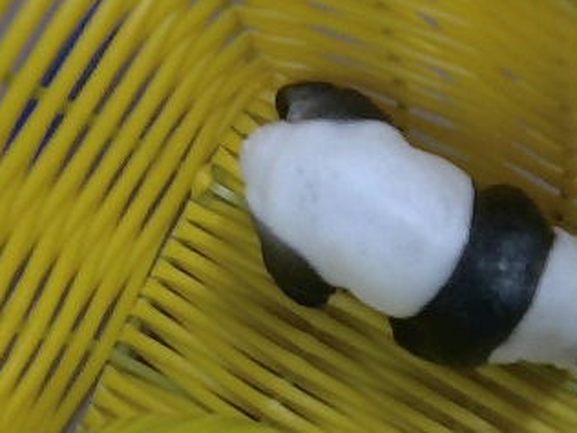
The z-distance from the camera to the spot at (x=22, y=55) is 184 mm.
The spot at (x=402, y=382) has a depth from the camera of 211 mm.
The segment joining the spot at (x=241, y=254) and the spot at (x=22, y=55) has a length of 73 mm.
The distance between the lens and the spot at (x=384, y=243) is 168 mm.
